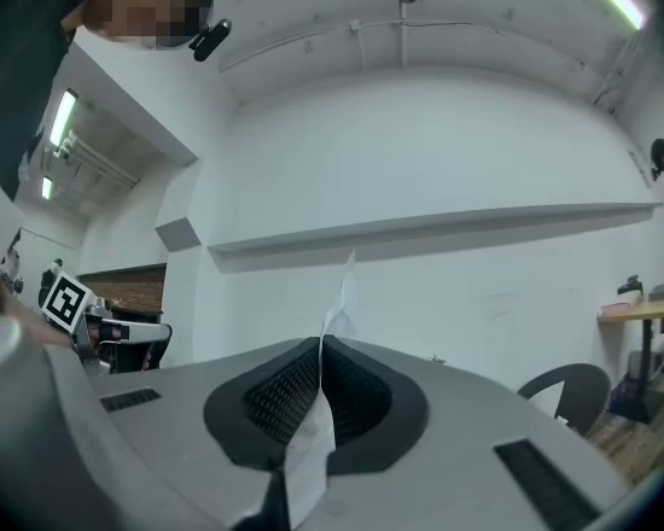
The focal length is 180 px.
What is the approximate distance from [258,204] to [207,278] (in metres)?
0.578

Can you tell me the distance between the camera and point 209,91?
0.970 m

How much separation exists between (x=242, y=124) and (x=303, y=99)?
2.025 feet

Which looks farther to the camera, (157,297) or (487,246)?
(157,297)

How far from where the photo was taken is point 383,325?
2.927 feet

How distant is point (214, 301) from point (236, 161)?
1043mm

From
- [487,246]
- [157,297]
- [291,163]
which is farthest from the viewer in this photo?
[157,297]

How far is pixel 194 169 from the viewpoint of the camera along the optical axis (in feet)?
3.245

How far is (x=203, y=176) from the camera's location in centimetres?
99.6

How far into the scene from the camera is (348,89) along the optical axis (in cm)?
111.8

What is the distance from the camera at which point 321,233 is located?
3.110 feet

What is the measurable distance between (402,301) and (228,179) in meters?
1.388

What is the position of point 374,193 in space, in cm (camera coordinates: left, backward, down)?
(-22.1, -87.0, -36.1)

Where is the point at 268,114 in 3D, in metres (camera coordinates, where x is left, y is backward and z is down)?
(0.549, -1.234, -1.327)

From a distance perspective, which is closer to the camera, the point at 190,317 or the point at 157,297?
the point at 190,317

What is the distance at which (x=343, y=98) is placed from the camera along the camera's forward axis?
3.599 ft

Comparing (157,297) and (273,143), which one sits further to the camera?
(157,297)

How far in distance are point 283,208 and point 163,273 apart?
1.482m

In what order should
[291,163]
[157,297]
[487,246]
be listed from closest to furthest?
[487,246], [291,163], [157,297]

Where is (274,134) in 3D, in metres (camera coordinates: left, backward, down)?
(0.430, -1.138, -0.990)

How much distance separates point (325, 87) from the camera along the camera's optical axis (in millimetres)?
1183

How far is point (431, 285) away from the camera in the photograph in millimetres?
882

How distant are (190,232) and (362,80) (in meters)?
1.848
